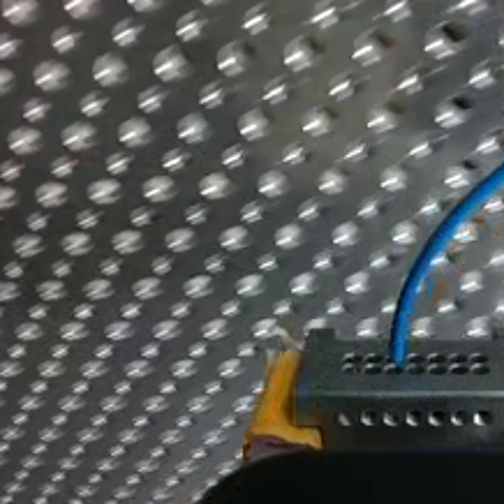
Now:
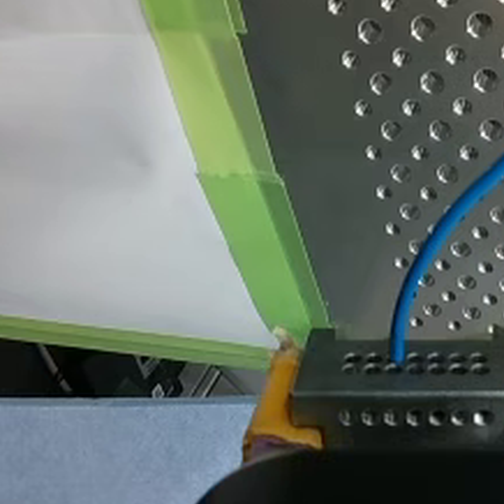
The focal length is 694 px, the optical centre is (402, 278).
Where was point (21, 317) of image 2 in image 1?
out of view
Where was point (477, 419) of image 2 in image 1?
moved
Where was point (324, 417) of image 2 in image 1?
on the gripper
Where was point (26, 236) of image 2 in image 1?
out of view
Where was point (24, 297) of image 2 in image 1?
out of view
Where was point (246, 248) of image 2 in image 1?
out of view
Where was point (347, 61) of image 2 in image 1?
out of view
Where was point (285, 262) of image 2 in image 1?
out of view
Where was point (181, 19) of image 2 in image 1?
out of view
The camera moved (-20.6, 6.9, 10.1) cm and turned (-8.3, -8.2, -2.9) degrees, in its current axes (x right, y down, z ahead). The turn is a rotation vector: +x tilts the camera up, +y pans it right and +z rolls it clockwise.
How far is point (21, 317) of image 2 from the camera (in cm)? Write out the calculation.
Match in image 1: out of view, so can't triangulate
Estimated depth: about 47.8 cm
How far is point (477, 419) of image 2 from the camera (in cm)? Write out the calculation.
Match in image 1: it moved, so can't triangulate
Estimated depth: about 11.1 cm
